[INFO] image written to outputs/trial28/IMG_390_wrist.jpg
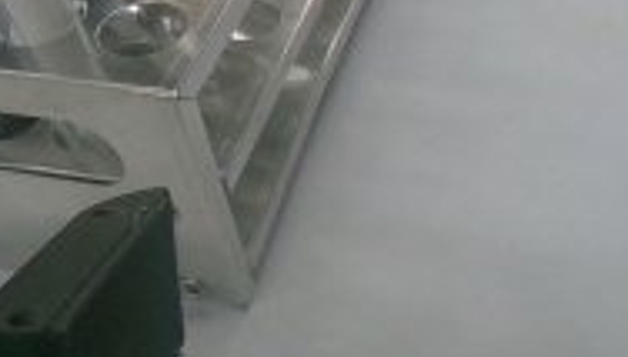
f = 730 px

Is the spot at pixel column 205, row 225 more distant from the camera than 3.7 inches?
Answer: Yes
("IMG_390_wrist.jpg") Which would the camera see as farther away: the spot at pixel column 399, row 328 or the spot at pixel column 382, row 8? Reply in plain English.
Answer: The spot at pixel column 382, row 8 is further.
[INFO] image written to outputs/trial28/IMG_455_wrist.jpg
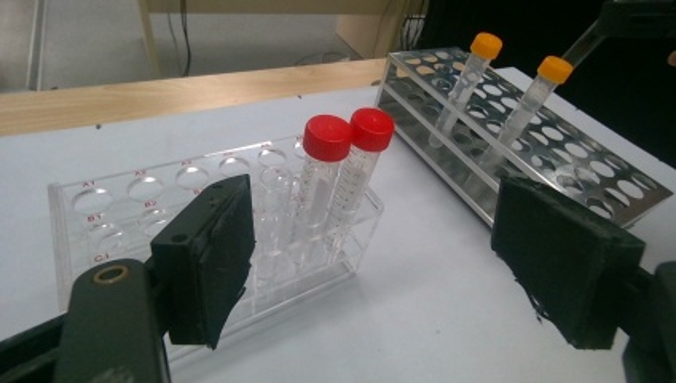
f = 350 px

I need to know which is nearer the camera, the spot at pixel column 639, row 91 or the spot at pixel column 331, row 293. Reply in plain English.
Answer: The spot at pixel column 331, row 293 is in front.
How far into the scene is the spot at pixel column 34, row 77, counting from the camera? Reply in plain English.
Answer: 56.3 inches from the camera.
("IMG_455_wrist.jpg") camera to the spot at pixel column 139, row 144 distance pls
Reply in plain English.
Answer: Looks like 11.8 inches.
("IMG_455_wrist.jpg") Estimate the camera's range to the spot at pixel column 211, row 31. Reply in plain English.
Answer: The depth is 80.0 inches.
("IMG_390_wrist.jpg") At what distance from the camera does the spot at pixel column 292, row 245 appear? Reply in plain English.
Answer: It's roughly 8.1 inches from the lens.
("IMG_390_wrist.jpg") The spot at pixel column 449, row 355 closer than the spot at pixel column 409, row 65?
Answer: Yes
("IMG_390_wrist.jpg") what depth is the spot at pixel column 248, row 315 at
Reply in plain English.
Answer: Approximately 7.6 inches.
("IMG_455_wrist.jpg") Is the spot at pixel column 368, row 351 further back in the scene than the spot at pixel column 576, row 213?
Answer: Yes
